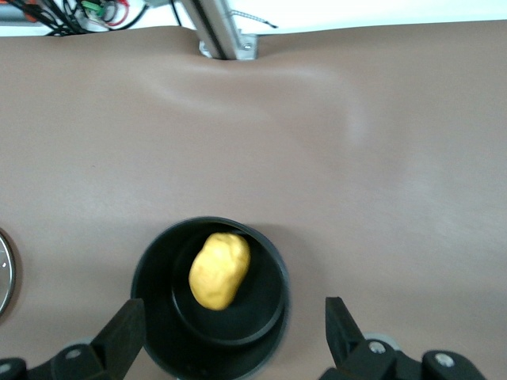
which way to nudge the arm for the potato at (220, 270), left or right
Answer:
Left.
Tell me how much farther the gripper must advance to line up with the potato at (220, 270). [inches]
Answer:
6.7 in.
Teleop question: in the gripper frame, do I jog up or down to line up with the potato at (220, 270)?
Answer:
Down.
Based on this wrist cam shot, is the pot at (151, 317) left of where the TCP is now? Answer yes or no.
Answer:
Yes.
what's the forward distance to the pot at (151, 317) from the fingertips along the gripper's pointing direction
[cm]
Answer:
17.4 cm.
